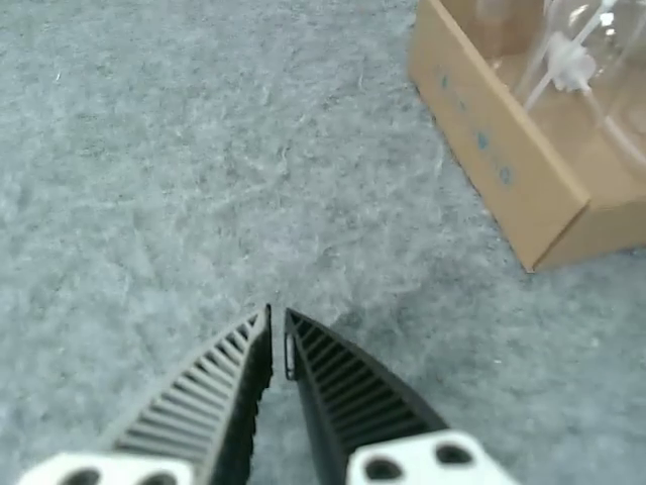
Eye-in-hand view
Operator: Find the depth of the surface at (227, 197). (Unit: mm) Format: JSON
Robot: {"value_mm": 232}
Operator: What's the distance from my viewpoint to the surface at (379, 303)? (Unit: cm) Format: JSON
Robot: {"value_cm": 19.9}
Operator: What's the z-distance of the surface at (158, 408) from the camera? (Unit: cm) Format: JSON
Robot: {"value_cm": 9.0}
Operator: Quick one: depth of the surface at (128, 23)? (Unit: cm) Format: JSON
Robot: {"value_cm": 32.9}
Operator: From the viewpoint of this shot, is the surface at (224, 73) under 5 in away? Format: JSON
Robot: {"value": false}
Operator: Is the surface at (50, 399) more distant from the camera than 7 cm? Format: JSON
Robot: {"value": true}
